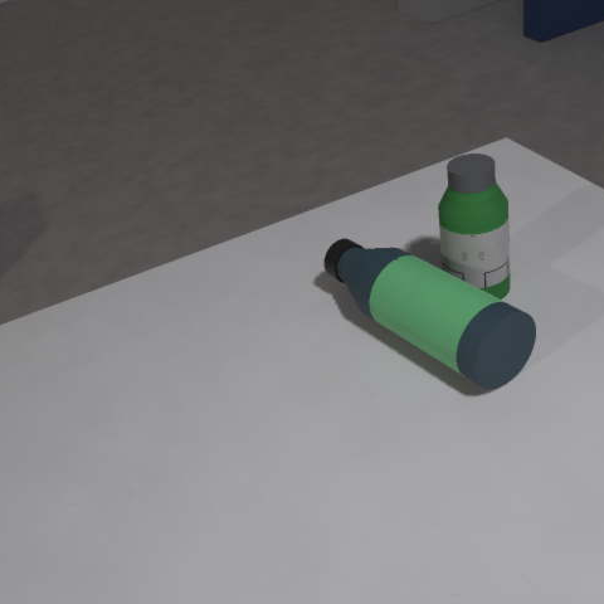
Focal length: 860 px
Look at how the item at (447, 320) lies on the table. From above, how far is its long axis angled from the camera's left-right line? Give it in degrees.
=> about 54°
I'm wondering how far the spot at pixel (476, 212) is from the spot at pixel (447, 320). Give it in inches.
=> about 3 inches
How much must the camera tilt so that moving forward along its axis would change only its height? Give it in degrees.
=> about 55°
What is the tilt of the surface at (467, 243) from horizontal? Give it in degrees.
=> about 90°
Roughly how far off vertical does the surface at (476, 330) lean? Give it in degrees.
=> about 54°
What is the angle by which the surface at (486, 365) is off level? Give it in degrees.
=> about 90°
